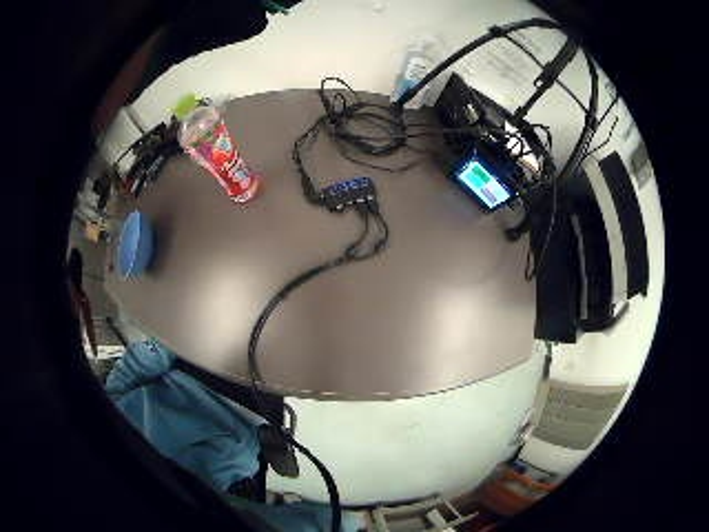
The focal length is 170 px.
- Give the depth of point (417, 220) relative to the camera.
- Roughly 10.9 in from the viewpoint.
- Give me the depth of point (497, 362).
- That's 9.3 in.
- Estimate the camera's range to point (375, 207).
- 10.6 in, roughly.
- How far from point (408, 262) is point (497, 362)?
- ~11.5 in
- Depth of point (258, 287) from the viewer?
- Its depth is about 9.2 in.
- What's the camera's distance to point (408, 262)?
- Its depth is about 10.3 in.
